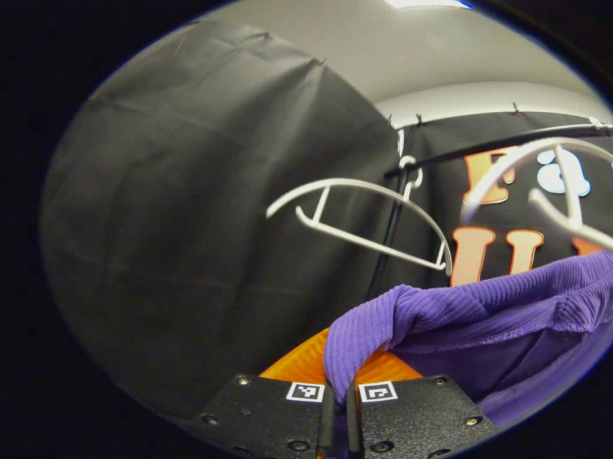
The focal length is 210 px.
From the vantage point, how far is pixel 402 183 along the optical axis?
311 mm

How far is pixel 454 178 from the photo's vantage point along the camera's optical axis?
0.599 metres

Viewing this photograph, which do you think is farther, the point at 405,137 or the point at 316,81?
the point at 405,137

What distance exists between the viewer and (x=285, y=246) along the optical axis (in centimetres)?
53.1

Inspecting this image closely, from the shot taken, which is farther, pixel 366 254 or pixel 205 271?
pixel 366 254

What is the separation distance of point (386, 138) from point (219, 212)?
0.803m

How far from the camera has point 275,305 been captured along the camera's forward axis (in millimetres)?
499

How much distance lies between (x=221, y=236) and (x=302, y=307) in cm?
30.8

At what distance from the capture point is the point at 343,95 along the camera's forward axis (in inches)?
26.45

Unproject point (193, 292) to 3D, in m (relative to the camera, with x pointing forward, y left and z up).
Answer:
(0.399, 0.267, -0.160)

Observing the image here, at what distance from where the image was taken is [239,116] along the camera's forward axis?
457mm

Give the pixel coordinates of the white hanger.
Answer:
(572, 223)

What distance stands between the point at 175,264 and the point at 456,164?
97.3cm

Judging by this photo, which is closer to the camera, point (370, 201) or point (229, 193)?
point (229, 193)

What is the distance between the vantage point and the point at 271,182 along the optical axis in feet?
1.707

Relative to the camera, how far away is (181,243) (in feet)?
1.289

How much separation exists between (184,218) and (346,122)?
0.666 meters

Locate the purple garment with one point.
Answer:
(497, 312)

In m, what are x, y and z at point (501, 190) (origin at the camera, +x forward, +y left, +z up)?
(0.418, -0.615, 0.152)
